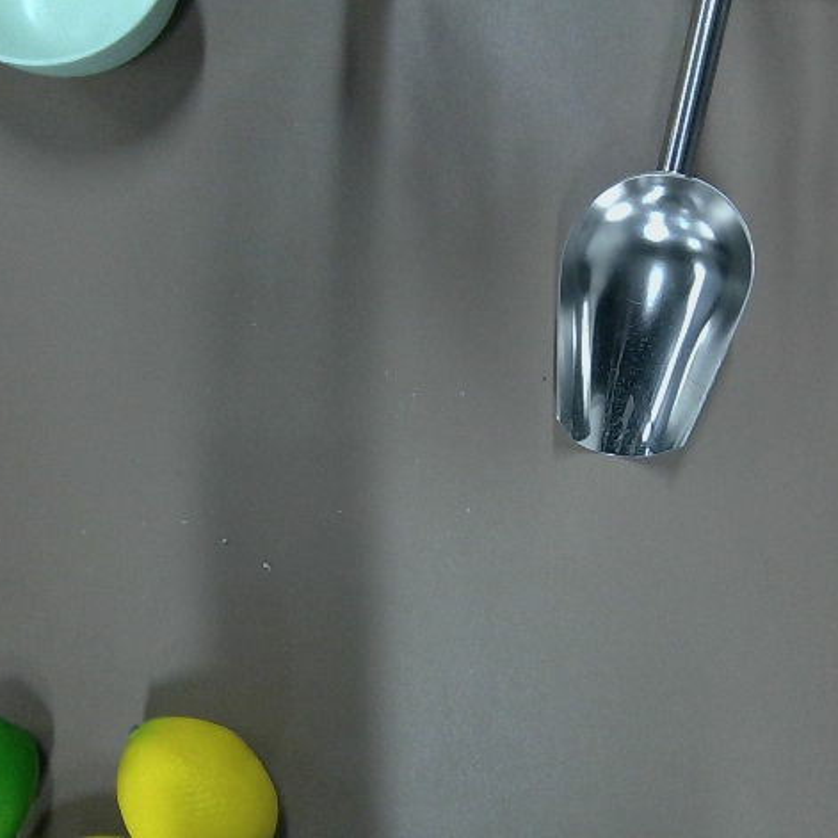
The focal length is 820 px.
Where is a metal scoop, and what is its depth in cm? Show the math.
Pixel: (655, 276)
Opposite edges: (601, 194), (751, 254)
Apparent span = √((751 − 601)² + (254 − 194)²) = 162 px
Actual span ≈ 8.2 cm
Distance from the camera = focal length × actual span / apparent span = 820 × 8.2 / 162 = 41.5 cm
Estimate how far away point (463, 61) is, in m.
0.46
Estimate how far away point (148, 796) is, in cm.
39.3
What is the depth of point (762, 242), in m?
0.46
